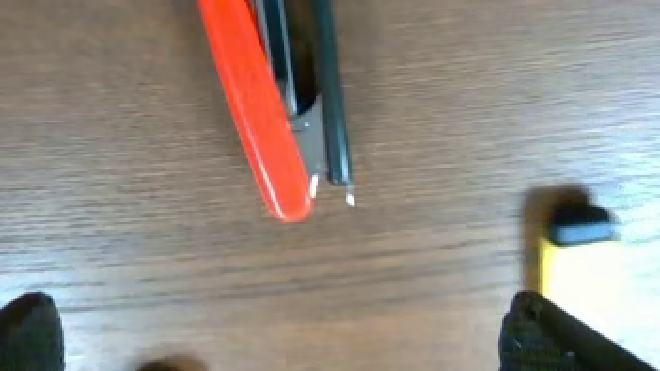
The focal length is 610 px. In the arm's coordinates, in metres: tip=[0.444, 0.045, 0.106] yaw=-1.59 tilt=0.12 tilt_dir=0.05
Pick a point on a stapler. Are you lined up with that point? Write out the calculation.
Stapler: pixel (275, 57)
Going straight down, the gripper lands at: (286, 109)
Gap right in the picture ≈ -0.003 m
Gap up in the picture ≈ 0.016 m
Picture right, in the arm's axes = (cos(yaw), sin(yaw)) = (cos(-1.59), sin(-1.59)) = (-0.019, -1.000)
Picture up, in the arm's axes = (-sin(yaw), cos(yaw)) = (1.000, -0.019)
Move = gap right × picture right + gap up × picture up = -0.003 × (-0.019, -1.000) + 0.016 × (1.000, -0.019) = (0.016, 0.003) m
Goal = tip + move = (0.444, 0.045) + (0.016, 0.003) = (0.460, 0.048) m
Length of the move = √(0.016² + 0.003²) = 0.016 m
Lined up (within 0.02 m)? 0.016 < 0.02, so yes
